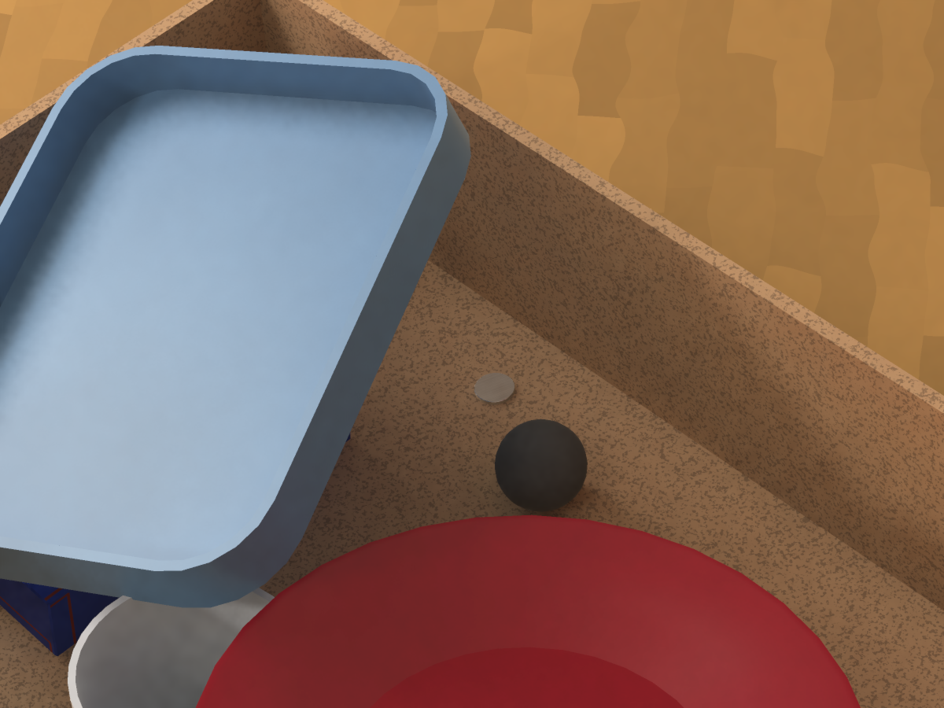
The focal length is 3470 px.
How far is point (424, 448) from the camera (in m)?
1.53
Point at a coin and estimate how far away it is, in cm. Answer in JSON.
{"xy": [494, 389], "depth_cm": 154.8}
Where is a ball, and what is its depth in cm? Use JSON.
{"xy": [540, 465], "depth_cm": 147.0}
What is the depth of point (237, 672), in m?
1.31
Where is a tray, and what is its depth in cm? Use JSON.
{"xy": [204, 307], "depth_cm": 142.7}
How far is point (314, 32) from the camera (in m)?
1.57
